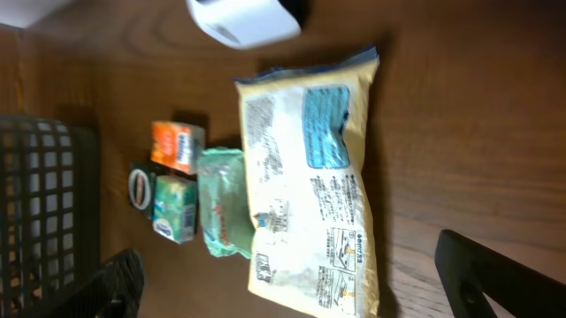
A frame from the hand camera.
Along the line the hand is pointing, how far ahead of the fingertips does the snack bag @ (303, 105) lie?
Around 14.0 centimeters.
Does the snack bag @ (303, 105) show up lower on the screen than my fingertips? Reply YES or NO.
NO.
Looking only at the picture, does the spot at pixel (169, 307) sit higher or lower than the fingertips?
Lower.
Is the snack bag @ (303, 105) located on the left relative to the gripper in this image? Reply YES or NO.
NO.
